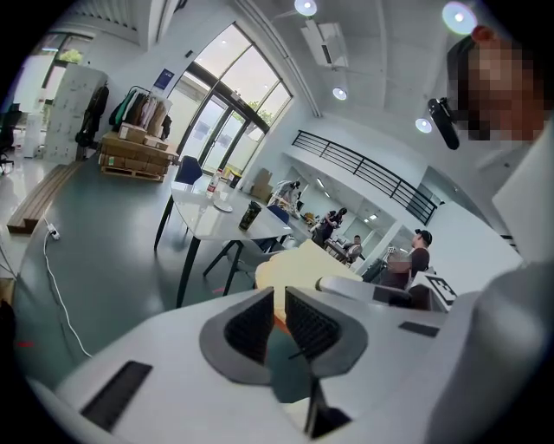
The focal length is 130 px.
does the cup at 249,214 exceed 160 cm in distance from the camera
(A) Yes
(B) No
B
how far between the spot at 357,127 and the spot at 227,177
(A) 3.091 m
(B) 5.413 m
B
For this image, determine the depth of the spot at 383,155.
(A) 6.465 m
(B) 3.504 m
B
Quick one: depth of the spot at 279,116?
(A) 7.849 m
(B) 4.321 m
B
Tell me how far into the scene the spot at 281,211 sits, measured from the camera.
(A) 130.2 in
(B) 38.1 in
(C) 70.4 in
C
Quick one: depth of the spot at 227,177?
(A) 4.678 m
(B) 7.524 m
A
